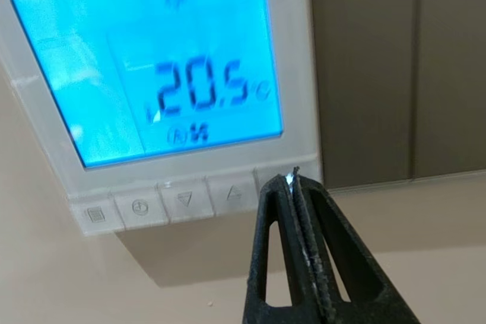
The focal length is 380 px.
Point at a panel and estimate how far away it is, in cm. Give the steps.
Pixel: (38, 113)
Edges: (27, 115), (316, 96)
Apparent span = sqrt((316 - 27)^2 + (115 - 96)^2) = 290 px
Physical span ≈ 8.2 cm
Distance = focal length * physical span / apparent span = 380 * 8.2 / 290 = 10.7 cm
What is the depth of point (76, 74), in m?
0.103
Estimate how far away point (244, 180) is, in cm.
12.0
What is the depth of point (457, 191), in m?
0.143
